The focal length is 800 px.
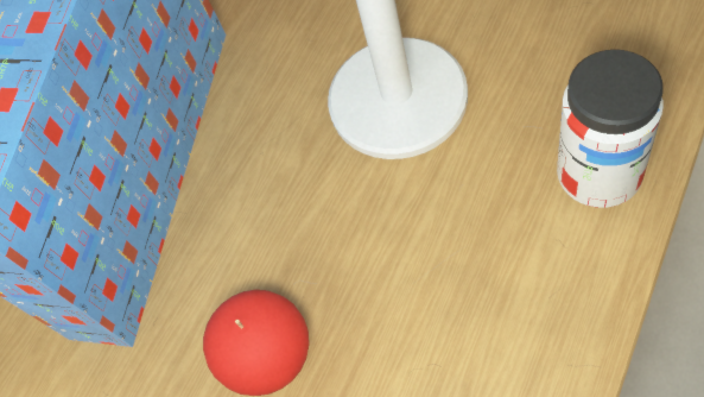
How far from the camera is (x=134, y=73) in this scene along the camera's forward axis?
58.3cm

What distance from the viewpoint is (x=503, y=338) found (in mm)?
557

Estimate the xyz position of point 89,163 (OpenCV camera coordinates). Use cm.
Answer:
(-17.2, -2.3, 53.4)

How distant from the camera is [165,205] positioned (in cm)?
64.1

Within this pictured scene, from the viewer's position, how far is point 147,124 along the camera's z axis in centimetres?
60.6

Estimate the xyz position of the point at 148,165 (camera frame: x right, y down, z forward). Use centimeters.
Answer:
(-15.3, -2.4, 61.1)

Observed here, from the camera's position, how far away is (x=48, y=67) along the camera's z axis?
0.49 metres

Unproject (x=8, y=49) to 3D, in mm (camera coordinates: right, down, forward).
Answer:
(-209, -91, 498)

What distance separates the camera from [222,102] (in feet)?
2.29

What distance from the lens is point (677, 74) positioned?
0.63 meters

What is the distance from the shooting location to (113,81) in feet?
1.82

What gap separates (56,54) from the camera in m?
0.49
